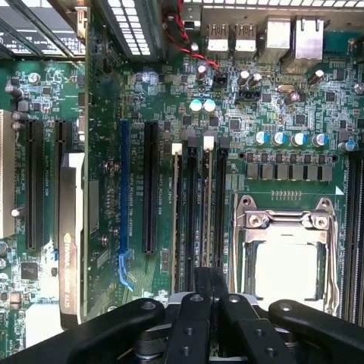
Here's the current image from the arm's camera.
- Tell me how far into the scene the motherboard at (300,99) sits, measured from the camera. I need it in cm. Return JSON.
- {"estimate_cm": 20.7}
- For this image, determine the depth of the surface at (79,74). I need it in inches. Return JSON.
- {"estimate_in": 8.2}
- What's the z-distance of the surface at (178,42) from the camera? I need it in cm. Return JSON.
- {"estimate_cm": 19.6}
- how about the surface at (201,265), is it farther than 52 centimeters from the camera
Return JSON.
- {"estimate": false}
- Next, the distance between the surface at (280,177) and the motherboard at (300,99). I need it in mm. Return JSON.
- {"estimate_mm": 57}
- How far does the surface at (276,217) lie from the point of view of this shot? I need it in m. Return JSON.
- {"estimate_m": 0.207}
